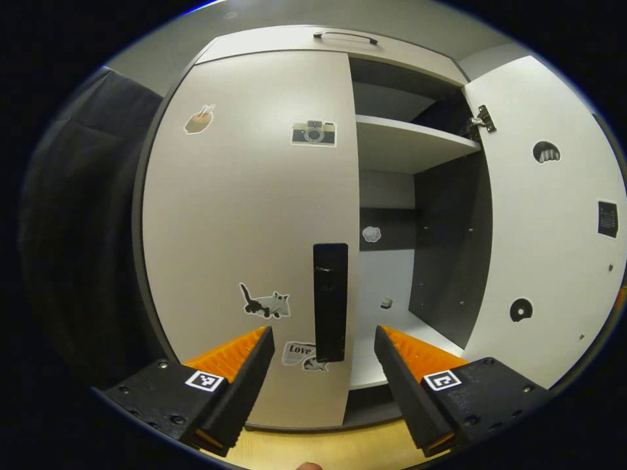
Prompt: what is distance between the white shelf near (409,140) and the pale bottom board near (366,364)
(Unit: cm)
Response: 43.4 centimeters.

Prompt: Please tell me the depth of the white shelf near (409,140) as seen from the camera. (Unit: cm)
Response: 27.1 centimeters.

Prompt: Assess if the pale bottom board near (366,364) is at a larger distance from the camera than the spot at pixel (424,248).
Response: No.

